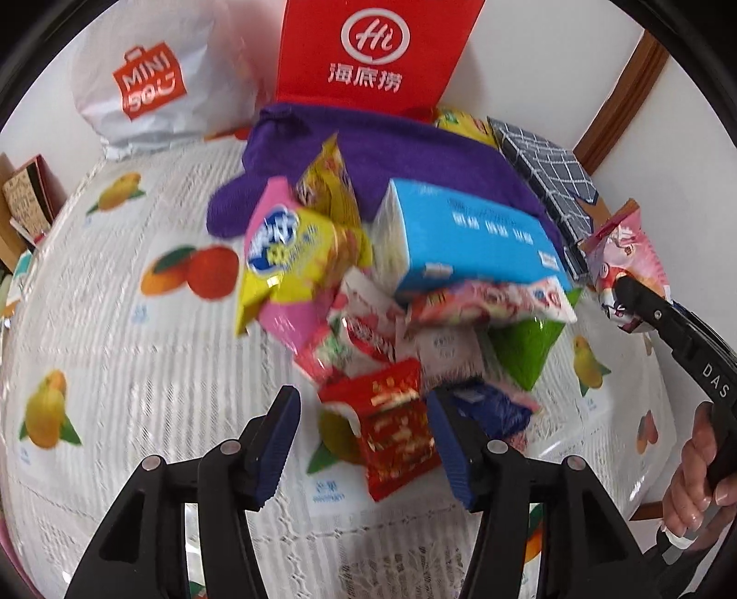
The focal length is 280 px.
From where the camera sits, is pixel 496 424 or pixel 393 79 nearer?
pixel 496 424

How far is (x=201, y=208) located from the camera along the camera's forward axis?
214mm

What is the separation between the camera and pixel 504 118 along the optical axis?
0.42 meters

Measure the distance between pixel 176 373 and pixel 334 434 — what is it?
106mm

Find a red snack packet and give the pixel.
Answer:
(396, 424)

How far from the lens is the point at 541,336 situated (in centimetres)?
17.6

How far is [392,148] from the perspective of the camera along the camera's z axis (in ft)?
1.06

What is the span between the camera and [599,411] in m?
0.20

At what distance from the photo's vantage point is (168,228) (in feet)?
0.64

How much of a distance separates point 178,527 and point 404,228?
180mm

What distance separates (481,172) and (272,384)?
1.248 ft

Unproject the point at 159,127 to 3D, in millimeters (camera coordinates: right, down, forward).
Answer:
(-255, -241, 221)

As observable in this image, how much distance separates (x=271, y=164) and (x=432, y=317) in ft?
0.60

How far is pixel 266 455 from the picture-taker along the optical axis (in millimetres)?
67

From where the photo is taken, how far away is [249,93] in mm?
261

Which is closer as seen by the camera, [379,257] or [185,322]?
[185,322]

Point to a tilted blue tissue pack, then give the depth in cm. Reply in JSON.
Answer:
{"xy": [460, 239], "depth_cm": 17.3}

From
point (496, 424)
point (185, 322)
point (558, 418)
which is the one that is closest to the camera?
point (496, 424)

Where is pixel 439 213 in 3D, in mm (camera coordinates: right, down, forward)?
(52, -73, 179)
